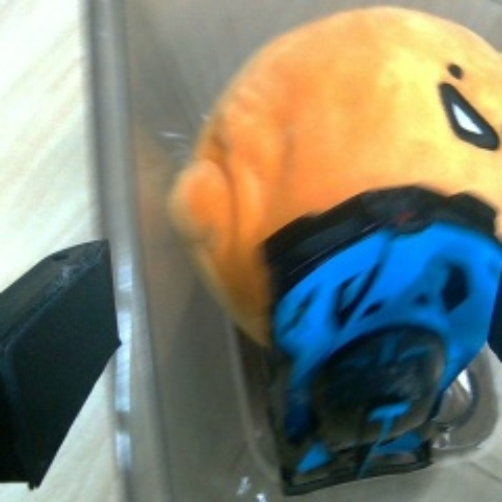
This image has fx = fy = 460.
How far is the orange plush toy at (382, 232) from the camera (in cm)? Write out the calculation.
Real size ≈ 13.1 cm
Endpoints: (295, 29), (448, 383)
Apparent size = √((448 − 295)² + (383 − 29)²) = 386 px
Depth = focal length × real size ÷ apparent size = 460 × 13.1 ÷ 386 = 15.6 cm
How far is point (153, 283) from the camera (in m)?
0.243
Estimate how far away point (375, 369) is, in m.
0.129
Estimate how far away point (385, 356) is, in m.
0.127
